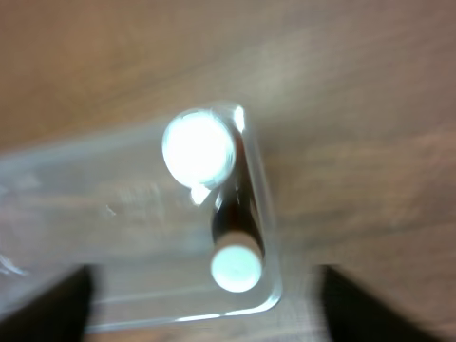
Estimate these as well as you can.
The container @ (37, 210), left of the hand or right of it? left
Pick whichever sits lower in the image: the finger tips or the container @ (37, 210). the finger tips
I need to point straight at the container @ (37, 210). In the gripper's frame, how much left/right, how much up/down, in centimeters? left 17.7, then down 10.4
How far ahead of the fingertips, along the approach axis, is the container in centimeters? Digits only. 20.6
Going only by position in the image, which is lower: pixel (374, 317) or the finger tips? pixel (374, 317)
